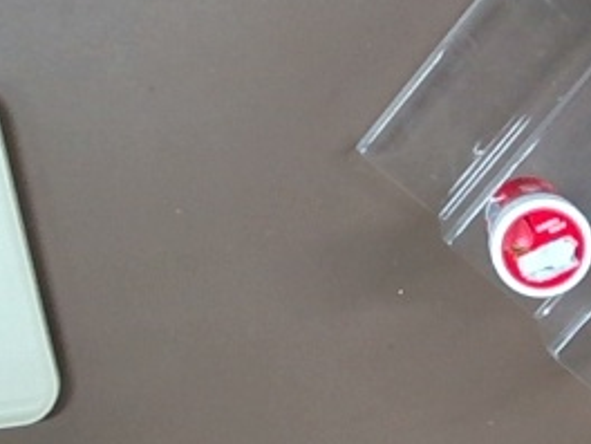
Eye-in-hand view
Depth reading at pixel column 448, row 90?
A. 126.5 centimetres
B. 267.8 centimetres
C. 59.7 centimetres
=> C
Depth reading at pixel column 39, row 158?
A. 39.5 centimetres
B. 65.6 centimetres
C. 23.8 centimetres
D. 14.3 centimetres
=> B
Depth reading at pixel column 68, row 3?
A. 119.6 centimetres
B. 227.5 centimetres
C. 432.9 centimetres
D. 62.9 centimetres
=> D
Depth reading at pixel column 404, row 427?
A. 102.8 centimetres
B. 65.6 centimetres
=> B
Depth reading at pixel column 202, row 81?
A. 206.2 centimetres
B. 113.5 centimetres
C. 374.8 centimetres
D. 62.4 centimetres
=> D
Depth reading at pixel column 285, row 395?
A. 66.6 centimetres
B. 37.4 centimetres
C. 118.7 centimetres
=> A
